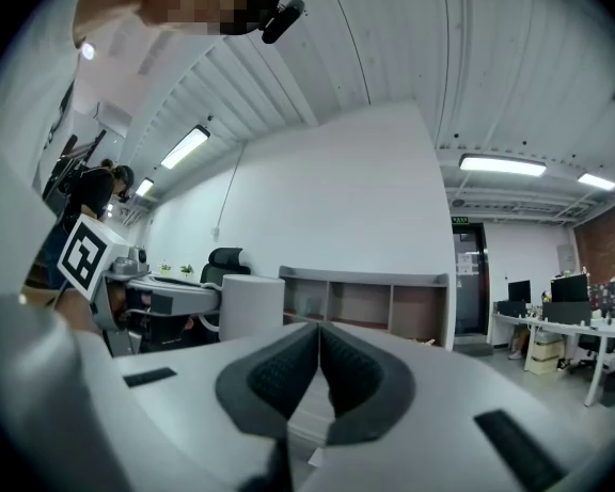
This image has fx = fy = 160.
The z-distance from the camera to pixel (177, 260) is 181 cm.
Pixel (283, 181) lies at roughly 129 cm from the camera.
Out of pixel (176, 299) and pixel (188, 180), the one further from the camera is pixel (188, 180).
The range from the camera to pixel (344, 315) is 82 cm.
